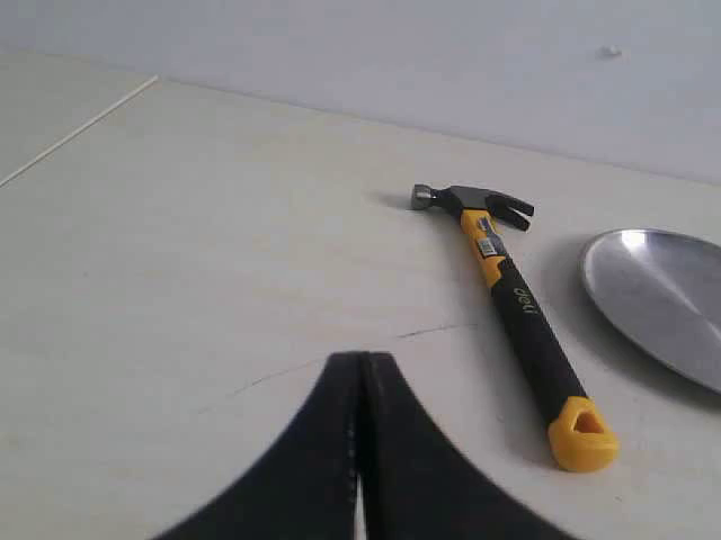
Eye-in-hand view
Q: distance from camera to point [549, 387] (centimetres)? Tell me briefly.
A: Roughly 32.7 centimetres from the viewpoint.
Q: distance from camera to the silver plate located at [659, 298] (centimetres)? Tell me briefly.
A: Roughly 44.7 centimetres from the viewpoint.
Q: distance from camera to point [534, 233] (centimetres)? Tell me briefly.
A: Roughly 50.6 centimetres from the viewpoint.
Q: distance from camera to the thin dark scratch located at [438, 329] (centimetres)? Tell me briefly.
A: Roughly 38.6 centimetres from the viewpoint.
